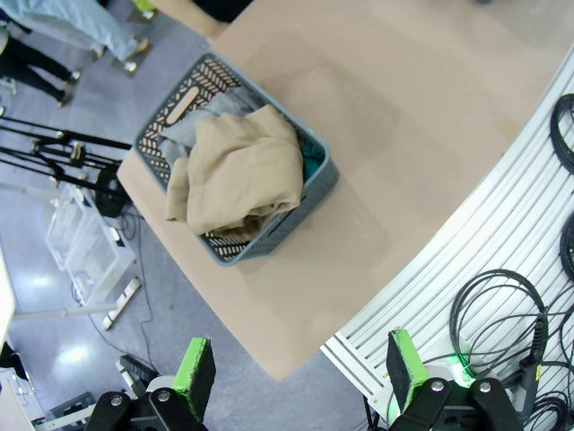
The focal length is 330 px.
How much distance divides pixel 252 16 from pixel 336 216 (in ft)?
1.552

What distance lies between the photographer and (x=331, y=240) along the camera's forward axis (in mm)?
524

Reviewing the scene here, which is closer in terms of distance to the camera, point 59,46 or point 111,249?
point 111,249

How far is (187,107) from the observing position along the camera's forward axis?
1.830ft

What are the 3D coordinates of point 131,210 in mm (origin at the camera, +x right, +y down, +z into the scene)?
(-796, -40, 1547)

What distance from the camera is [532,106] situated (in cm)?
41.3

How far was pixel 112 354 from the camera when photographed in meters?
1.538

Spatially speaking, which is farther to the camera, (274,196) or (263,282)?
(263,282)

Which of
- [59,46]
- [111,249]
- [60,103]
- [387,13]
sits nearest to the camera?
[387,13]

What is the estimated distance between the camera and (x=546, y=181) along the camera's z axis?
0.504 meters

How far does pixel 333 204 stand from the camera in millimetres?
527

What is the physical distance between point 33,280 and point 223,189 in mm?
2503

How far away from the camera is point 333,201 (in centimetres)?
52.7

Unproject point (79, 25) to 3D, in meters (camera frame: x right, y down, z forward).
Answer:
(-1.240, -1.155, 1.418)

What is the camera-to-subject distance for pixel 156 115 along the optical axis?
0.526 m

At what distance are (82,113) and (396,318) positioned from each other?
8.669 feet

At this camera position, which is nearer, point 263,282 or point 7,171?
point 263,282

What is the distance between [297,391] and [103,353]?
1.173m

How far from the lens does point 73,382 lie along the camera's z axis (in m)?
1.676

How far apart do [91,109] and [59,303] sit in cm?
146.1

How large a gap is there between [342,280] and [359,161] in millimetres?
196

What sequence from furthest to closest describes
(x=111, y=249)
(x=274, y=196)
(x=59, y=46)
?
(x=59, y=46), (x=111, y=249), (x=274, y=196)

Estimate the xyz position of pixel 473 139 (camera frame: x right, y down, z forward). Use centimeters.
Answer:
(30.0, -12.6, 45.2)
